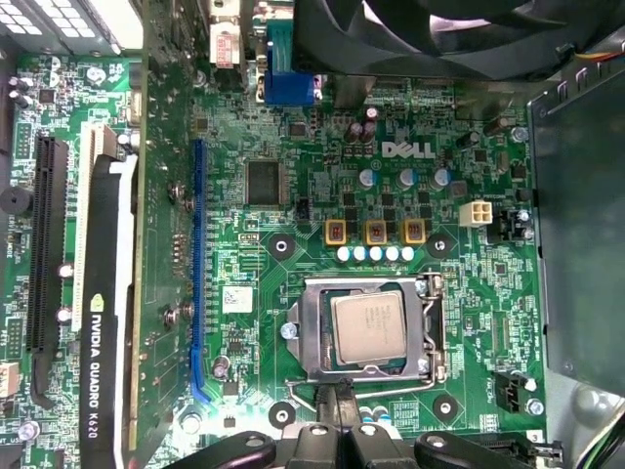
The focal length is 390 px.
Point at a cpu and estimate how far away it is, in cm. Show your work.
Pixel: (369, 326)
Opposite edges: (365, 294), (372, 362)
Size in pixels = √((372 - 365)² + (362 - 294)²) = 68 px
Actual size ≈ 3.0 cm
Distance = focal length · actual size / size in pixels = 390 · 3.0 / 68 = 17.2 cm
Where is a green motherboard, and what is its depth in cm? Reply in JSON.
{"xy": [245, 260], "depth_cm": 17.6}
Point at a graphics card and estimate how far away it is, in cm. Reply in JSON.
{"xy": [103, 292], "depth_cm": 10.2}
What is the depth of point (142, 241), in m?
0.10
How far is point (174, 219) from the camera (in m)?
0.13
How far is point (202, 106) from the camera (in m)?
0.18
